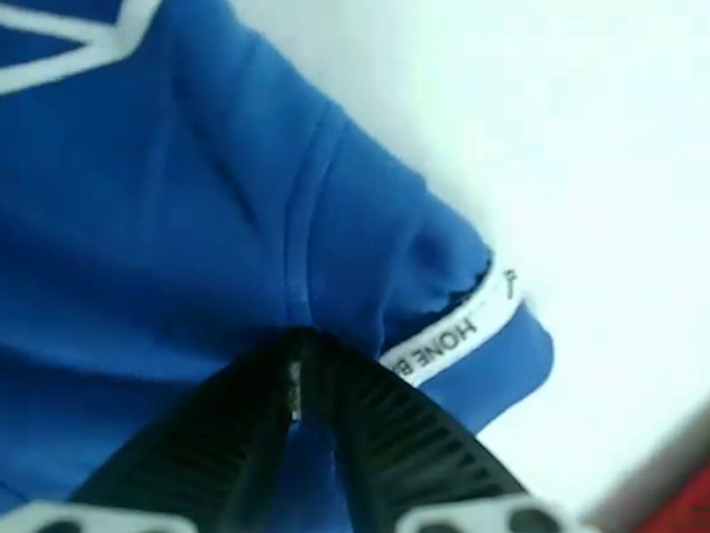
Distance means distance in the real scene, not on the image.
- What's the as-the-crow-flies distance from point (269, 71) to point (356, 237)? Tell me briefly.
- Point (269, 71) and point (356, 237) are 3.3 cm apart.
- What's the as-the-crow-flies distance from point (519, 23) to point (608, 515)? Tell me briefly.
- Point (519, 23) and point (608, 515) are 11.3 cm apart.
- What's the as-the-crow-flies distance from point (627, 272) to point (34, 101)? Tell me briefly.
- Point (627, 272) and point (34, 101) are 11.2 cm apart.
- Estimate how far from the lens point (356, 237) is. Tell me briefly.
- The camera's distance to point (356, 237) comes out to 10.9 cm.
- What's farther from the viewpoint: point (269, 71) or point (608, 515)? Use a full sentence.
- Between point (269, 71) and point (608, 515), the more distant from the lens is point (608, 515).
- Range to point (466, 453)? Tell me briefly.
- The camera is separated from point (466, 453) by 9.2 cm.
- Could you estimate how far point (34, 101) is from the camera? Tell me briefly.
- Looking through the camera, point (34, 101) is about 9.7 cm away.
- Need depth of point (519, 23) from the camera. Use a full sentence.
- From the viewpoint of this photo, point (519, 23) is 9.8 cm away.
